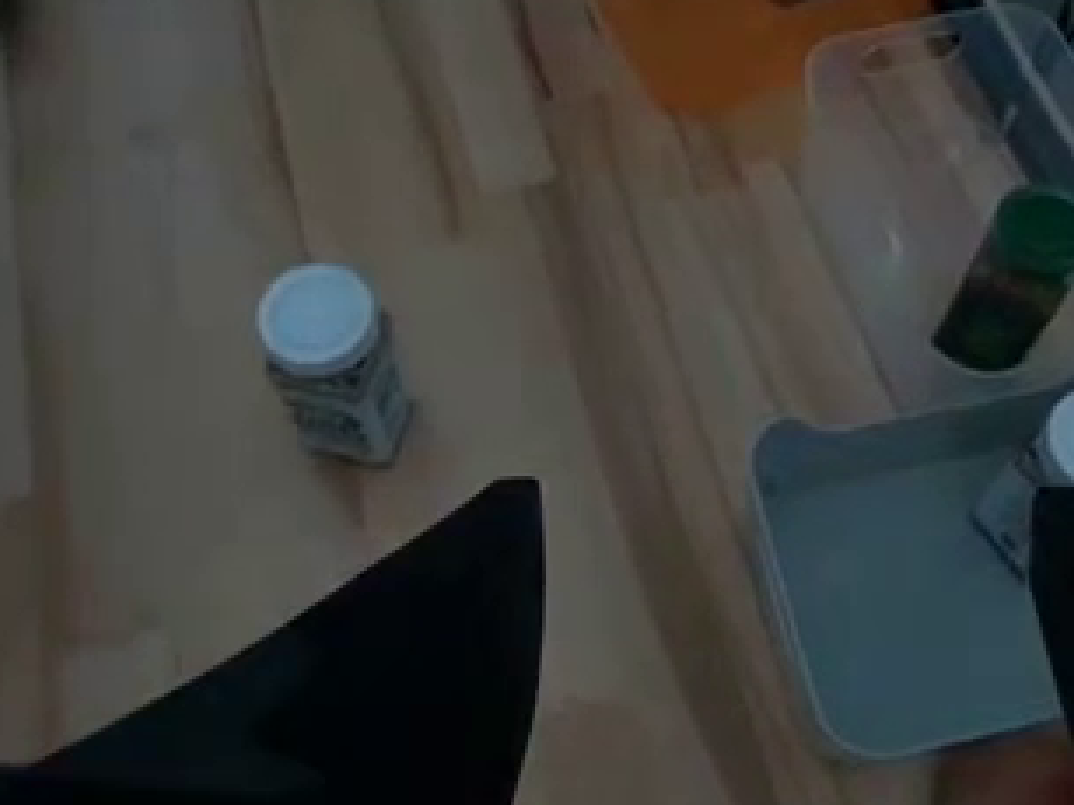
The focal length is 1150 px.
### will need to grip the green-lidded jar seen at (1033,250), how wide is it
[millimetres] Tell me briefly.
Close to 42 mm.

### If I'm looking through this camera, how far away is the green-lidded jar seen at (1033,250) (millimetres)? Tell me briefly.
Looks like 483 mm.

### Depth of the orange bin from the viewer (millimetres)? Tell me briefly.
Around 654 mm.

